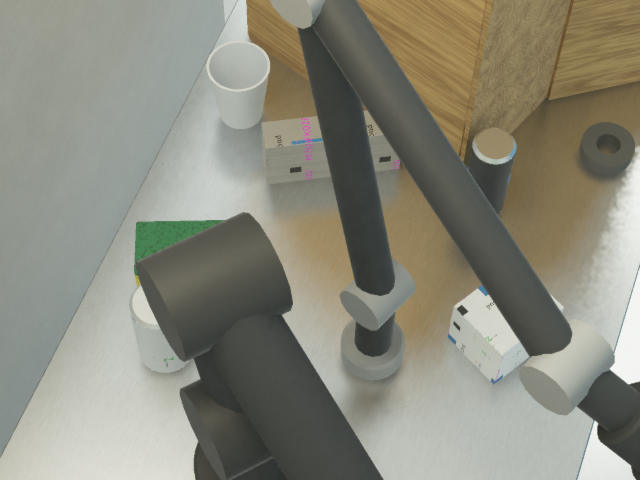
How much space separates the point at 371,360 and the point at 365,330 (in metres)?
0.063

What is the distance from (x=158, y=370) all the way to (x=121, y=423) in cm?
7.6

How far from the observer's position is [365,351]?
1.662 m

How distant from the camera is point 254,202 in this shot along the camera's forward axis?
1818 millimetres

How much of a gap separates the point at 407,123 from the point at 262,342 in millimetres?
271

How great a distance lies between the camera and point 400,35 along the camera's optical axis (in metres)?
1.684

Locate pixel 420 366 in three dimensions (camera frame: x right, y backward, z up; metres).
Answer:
(0.121, -1.703, -0.152)

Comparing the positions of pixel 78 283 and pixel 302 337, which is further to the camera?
pixel 78 283

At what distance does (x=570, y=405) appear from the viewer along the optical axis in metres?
1.222

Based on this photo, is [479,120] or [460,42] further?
[479,120]

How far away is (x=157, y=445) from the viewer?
5.403 ft

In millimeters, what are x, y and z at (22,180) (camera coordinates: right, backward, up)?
(-362, -1727, 72)

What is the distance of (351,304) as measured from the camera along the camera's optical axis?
5.154 feet

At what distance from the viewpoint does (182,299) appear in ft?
4.312

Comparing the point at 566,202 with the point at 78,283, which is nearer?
the point at 566,202

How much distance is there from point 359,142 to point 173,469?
490mm

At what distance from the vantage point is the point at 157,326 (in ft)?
5.219
